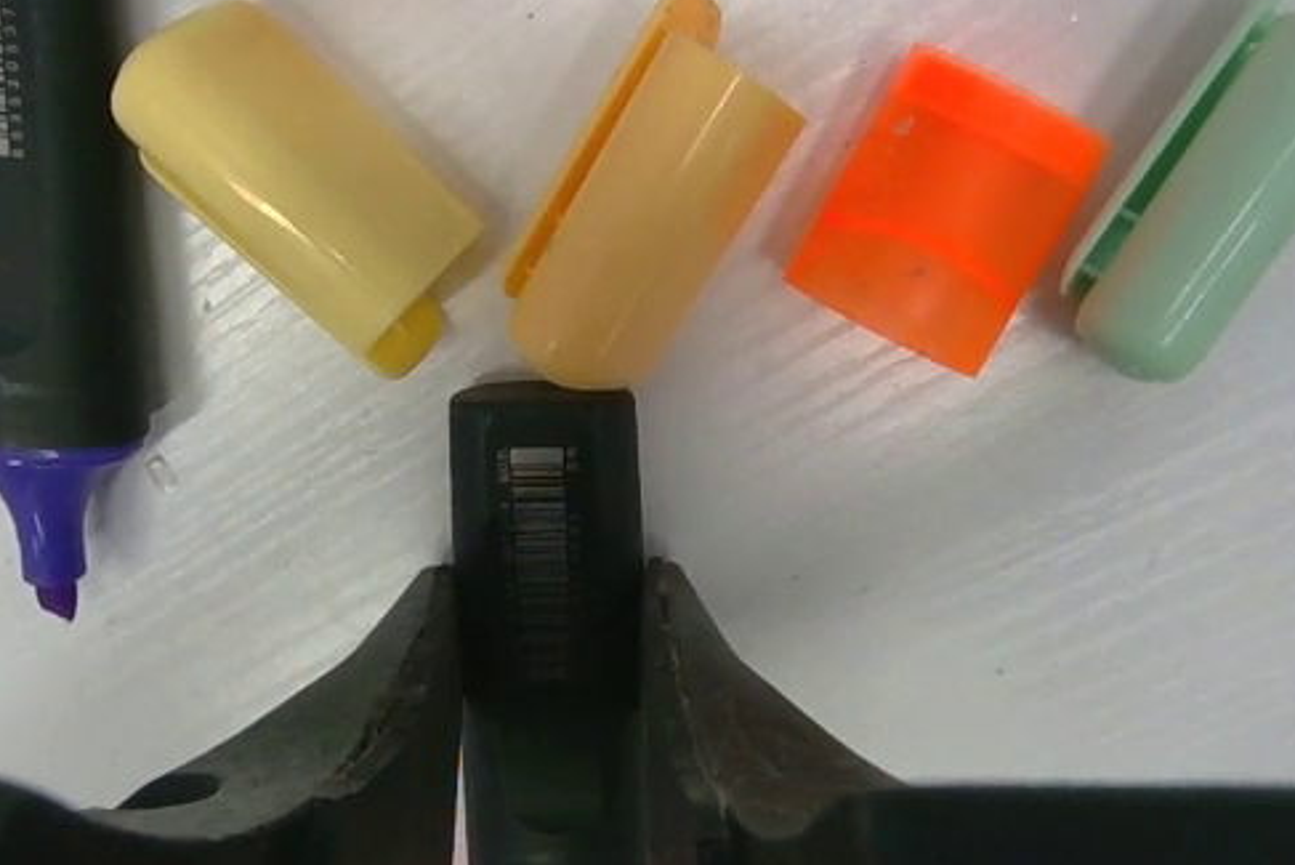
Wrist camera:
the yellow highlighter near (687, 139) breadth: 2 centimetres.
the black cylindrical highlighter barrel near (541, 453) z distance from camera: 13 centimetres.
the yellow highlighter near (687, 139) actual length: 4 centimetres.
the purple-capped black highlighter near (25, 259) camera range: 12 centimetres.
